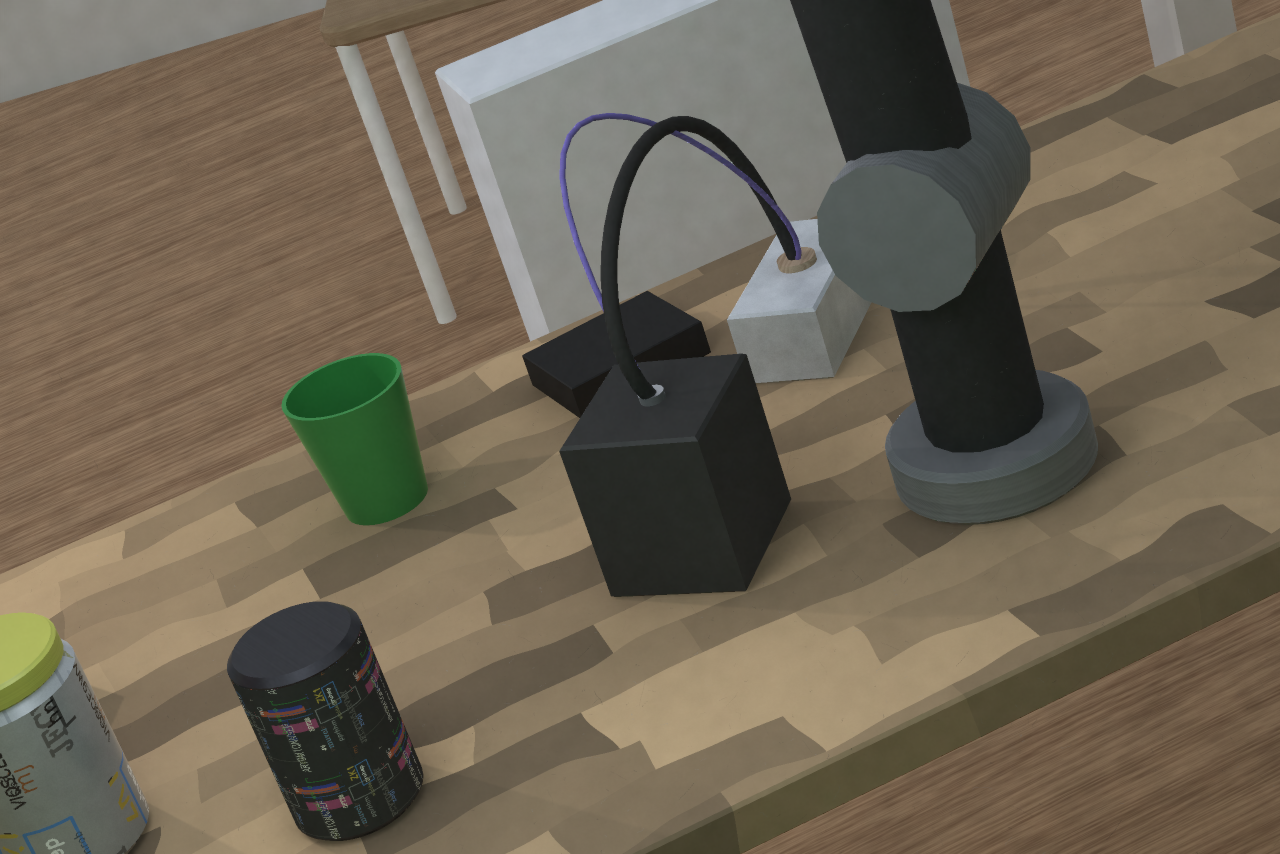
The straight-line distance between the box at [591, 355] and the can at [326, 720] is 0.46 m.
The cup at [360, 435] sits 1.60 m from the camera.
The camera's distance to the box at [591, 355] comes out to 1.71 m.
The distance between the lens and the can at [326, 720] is 1.31 m.
